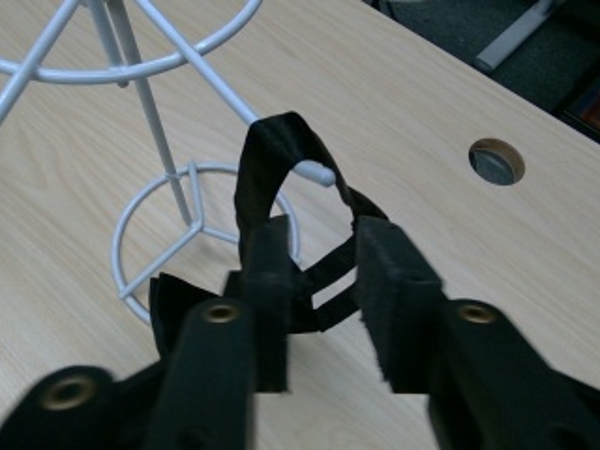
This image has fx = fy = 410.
nearer of point (362, 59) and point (94, 250)	point (94, 250)
point (527, 96) z distance from camera	126.0 cm
point (533, 201) camera distance	34.2 cm
point (396, 188)-point (70, 334) closer to camera	point (70, 334)
sensor-to-point (340, 23) distance	41.8 cm
point (533, 201) to point (527, 96) straight line	111.1 cm
